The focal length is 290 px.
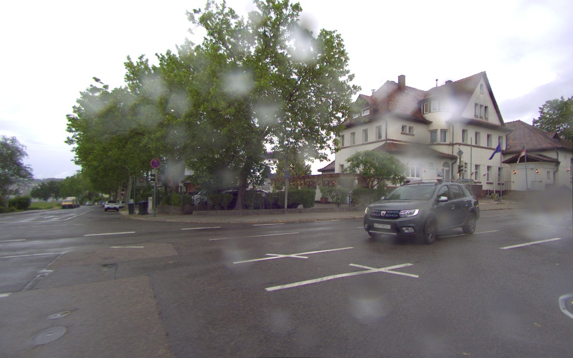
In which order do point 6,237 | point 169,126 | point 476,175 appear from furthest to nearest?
1. point 476,175
2. point 169,126
3. point 6,237

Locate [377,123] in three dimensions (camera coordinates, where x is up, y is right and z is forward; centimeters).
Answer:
(582, 938, 3110)

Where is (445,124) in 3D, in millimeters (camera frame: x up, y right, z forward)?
(5827, 16844, 31581)

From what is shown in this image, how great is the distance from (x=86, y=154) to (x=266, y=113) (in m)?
15.2

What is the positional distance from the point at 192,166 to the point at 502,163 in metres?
36.0

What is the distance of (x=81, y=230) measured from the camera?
10.5 metres

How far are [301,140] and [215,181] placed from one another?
5.67 meters

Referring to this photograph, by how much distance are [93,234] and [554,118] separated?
175 ft

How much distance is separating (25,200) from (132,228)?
54.7 meters

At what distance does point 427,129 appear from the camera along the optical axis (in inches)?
1271

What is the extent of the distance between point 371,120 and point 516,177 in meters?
16.6

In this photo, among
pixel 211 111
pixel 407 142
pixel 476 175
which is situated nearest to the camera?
pixel 211 111

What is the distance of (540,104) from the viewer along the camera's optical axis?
146ft

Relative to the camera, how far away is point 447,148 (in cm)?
3157

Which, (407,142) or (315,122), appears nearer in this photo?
(315,122)

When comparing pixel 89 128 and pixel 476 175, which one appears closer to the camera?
pixel 89 128

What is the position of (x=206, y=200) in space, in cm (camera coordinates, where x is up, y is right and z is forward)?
(-118, -522, 1874)

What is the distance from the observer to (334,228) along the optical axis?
33.6ft

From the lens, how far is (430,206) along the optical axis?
7.42m

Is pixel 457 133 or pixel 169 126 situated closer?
pixel 169 126

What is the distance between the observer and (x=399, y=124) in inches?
1201

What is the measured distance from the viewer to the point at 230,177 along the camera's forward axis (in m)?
17.3

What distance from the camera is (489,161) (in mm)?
33664
